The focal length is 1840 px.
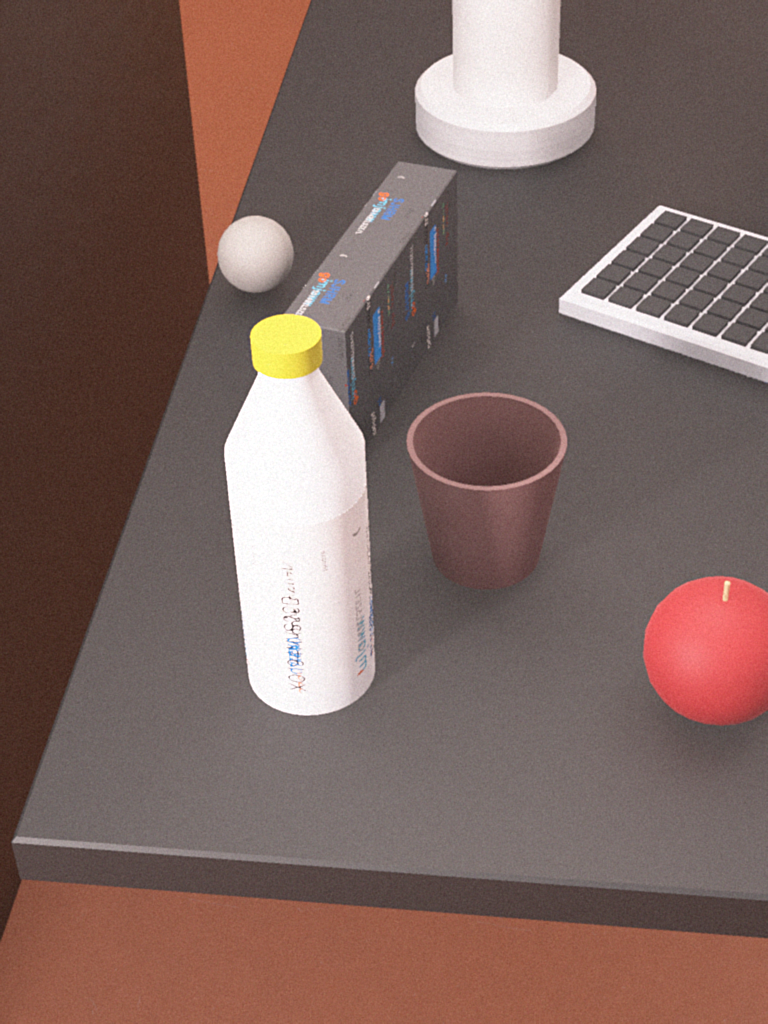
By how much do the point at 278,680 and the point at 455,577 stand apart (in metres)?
0.125

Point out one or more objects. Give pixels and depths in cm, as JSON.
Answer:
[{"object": "ball", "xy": [255, 254], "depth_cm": 113.9}, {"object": "bottle", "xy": [300, 528], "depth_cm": 81.0}]

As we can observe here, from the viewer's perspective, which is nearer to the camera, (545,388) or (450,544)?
(450,544)

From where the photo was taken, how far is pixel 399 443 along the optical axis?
1047 mm

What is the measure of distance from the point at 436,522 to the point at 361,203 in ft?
1.289

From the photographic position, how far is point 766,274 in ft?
3.746

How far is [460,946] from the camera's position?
1764 mm

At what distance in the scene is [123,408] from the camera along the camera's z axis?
84.10 inches

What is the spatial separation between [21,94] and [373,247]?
0.789 metres

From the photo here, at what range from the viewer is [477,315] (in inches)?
45.07

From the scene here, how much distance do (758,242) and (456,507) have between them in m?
0.371

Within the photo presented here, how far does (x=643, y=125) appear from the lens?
4.351 ft

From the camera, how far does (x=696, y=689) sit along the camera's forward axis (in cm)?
83.7

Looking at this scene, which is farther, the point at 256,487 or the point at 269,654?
the point at 269,654

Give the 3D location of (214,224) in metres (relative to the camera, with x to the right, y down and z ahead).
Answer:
(-0.258, -0.438, 2.806)

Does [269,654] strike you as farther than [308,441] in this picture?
Yes

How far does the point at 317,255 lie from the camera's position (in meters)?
1.204

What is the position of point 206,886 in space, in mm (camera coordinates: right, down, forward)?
(-81, 170, 836)
